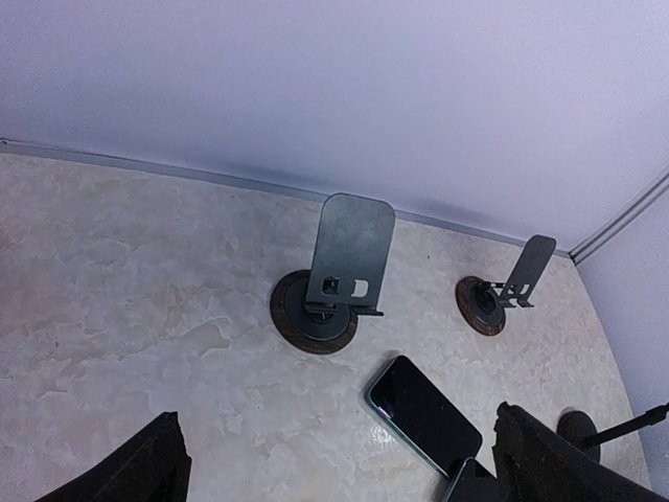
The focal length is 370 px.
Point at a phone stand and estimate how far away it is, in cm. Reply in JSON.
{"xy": [317, 303], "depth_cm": 31.0}
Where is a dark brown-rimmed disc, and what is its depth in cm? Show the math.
Pixel: (321, 335)
Opposite edges: (276, 286), (343, 346)
Span in the image = sqrt((343 - 276)^2 + (346 - 286)^2) = 90 px
Real span ≈ 8.9 cm
Depth = focal length * real span / span in the image = 370 * 8.9 / 90 = 36.6 cm
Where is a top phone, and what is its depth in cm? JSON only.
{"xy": [402, 396], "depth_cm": 34.6}
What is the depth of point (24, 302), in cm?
24.1
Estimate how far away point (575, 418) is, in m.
0.428
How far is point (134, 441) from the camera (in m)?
0.073
